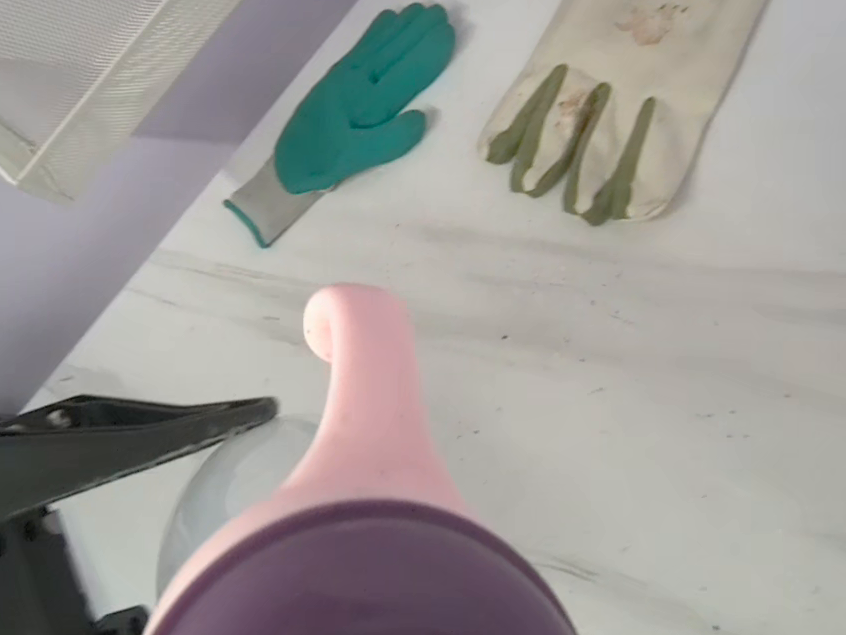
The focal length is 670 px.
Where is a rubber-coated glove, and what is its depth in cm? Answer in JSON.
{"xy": [350, 129], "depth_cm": 53.4}
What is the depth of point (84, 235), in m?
0.62
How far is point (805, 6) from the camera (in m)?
0.41
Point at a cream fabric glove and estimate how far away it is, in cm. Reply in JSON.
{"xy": [637, 54], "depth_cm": 44.6}
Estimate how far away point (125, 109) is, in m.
0.45
